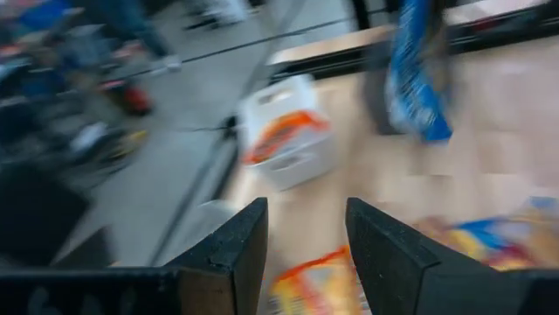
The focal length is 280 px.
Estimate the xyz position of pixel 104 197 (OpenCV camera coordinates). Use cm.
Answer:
(-144.6, 30.2, 228.5)

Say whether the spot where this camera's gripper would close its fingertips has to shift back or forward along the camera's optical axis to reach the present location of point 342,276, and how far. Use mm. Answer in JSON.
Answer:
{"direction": "forward", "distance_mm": 207}

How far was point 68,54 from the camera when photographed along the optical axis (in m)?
3.33

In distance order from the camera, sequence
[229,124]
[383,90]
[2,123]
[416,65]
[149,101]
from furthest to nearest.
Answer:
[149,101]
[2,123]
[229,124]
[383,90]
[416,65]

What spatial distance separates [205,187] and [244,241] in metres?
1.88

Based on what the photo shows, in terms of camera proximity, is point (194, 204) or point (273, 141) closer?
point (273, 141)

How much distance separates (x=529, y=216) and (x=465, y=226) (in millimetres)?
56

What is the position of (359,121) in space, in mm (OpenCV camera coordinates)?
(138, -69, 504)

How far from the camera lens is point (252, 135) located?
46.7 centimetres

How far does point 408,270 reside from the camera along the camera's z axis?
63mm

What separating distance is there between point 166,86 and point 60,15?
62.34 inches

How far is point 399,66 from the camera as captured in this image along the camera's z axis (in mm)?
217

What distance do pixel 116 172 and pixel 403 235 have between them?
2.82 m

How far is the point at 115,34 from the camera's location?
395.0 cm

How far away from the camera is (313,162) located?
43.1cm

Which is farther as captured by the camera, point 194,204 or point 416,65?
point 194,204

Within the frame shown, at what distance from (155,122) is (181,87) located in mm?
543

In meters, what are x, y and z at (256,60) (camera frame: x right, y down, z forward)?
(-0.257, -0.992, 2.828)

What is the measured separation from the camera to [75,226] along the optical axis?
2.13 meters

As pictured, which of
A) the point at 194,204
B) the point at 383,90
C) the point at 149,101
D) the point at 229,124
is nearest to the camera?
the point at 383,90

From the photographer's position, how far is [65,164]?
8.788ft

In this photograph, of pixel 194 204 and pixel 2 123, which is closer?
pixel 194 204

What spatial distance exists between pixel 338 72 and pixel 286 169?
30.1 centimetres

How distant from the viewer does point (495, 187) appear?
13.35 inches

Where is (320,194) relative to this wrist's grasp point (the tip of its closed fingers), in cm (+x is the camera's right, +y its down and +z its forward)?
(5.0, 3.4, 32.5)

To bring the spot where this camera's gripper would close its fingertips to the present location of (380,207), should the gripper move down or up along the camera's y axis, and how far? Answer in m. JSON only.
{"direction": "down", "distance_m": 0.045}

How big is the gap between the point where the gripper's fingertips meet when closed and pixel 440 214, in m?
0.30
